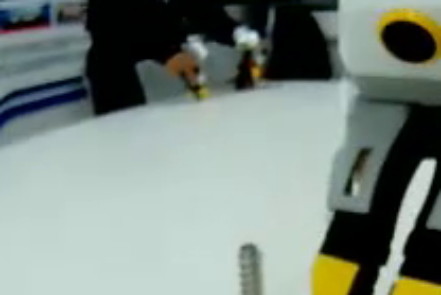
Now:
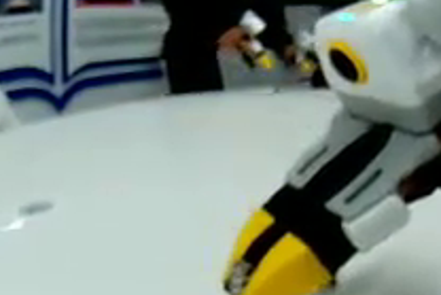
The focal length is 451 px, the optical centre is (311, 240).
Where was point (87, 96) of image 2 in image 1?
[12, 127]
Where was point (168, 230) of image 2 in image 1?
[84, 280]
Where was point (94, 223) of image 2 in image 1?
[9, 281]
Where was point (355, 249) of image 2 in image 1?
moved
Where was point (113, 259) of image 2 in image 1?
out of view
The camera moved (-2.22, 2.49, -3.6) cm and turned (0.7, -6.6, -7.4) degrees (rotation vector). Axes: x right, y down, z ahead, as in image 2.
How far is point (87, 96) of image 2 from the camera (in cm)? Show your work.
Match in image 1: (12, 127)
Lens distortion: too large to triangulate
Depth ≈ 210.4 cm
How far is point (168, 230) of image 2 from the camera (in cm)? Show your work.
Match in image 1: (84, 280)
Lens distortion: too large to triangulate
Depth ≈ 40.0 cm
